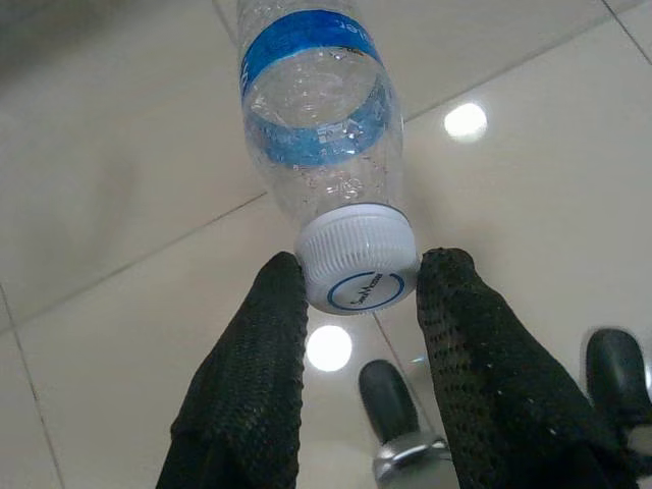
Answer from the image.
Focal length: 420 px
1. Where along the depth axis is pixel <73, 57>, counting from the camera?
approximately 858 mm
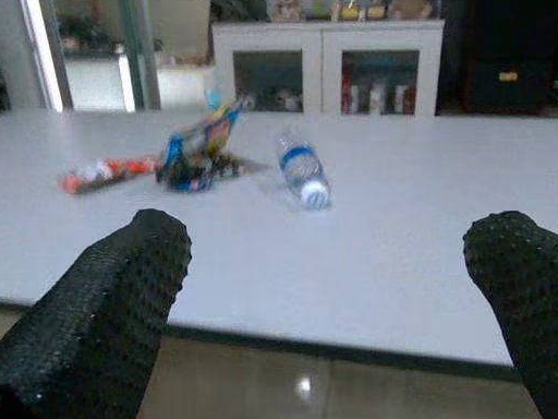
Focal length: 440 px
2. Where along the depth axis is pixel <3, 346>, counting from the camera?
approximately 63 mm
